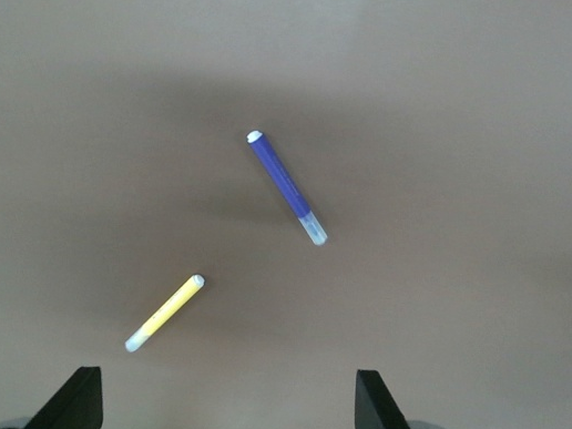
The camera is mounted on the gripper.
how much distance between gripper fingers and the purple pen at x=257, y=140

roughly 27.0 cm

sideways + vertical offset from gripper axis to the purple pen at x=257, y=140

right by 1.0 cm; up by 11.2 cm

